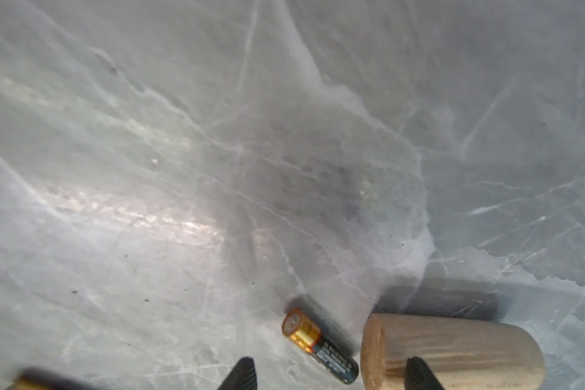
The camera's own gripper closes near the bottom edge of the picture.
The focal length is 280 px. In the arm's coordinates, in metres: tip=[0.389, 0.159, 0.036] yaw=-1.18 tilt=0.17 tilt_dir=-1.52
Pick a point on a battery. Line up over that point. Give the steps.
Battery: at (300, 329)
Spot straight below the gripper: (324, 326)
Offset right in the image ≈ -0.009 m
Offset up in the image ≈ 0.002 m
Image right, in the arm's axes = (cos(yaw), sin(yaw)) = (cos(-1.18), sin(-1.18)) = (0.381, -0.925)
Image up, in the arm's axes = (-sin(yaw), cos(yaw)) = (0.925, 0.381)
Move = offset right · image right + offset up · image up = -0.009 · (0.381, -0.925) + 0.002 · (0.925, 0.381) = (-0.002, 0.009) m
Goal = tip + move = (0.389, 0.159) + (-0.002, 0.009) = (0.387, 0.168) m
Distance to move = √((-0.002)² + 0.009²) = 0.009 m
Lined up before moving (within 0.02 m)? 0.009 < 0.02, so yes
